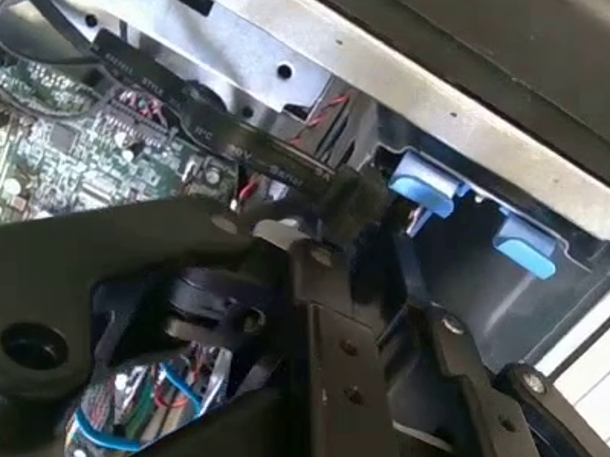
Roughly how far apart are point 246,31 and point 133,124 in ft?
0.39

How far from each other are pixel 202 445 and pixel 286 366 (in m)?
0.02

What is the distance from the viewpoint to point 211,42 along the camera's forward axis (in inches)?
7.79

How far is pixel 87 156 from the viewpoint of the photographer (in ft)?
1.01

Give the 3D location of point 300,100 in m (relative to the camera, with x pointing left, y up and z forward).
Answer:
(0.001, 0.042, 0.203)

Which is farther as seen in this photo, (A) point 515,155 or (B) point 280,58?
(B) point 280,58

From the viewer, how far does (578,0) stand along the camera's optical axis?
0.12m

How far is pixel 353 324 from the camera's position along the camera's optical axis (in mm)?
100

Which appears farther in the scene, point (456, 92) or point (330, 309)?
point (456, 92)

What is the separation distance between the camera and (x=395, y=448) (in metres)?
0.08

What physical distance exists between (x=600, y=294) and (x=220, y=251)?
0.10 m

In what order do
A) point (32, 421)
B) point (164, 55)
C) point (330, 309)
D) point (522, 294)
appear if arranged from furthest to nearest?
1. point (164, 55)
2. point (522, 294)
3. point (330, 309)
4. point (32, 421)

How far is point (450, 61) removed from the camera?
124mm

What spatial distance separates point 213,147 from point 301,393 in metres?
0.05

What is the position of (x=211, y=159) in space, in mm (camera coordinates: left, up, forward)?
(45, 33, 301)

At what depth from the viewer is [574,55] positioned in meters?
0.12

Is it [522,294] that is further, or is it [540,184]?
[522,294]

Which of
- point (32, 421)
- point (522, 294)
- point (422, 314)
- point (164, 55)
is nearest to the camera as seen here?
point (32, 421)

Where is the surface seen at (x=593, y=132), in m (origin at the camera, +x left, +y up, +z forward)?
(-0.062, 0.021, 0.127)

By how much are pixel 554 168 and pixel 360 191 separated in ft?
0.15

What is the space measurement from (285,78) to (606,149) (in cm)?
10.6

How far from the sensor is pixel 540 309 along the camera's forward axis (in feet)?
0.56

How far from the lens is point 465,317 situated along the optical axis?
214mm
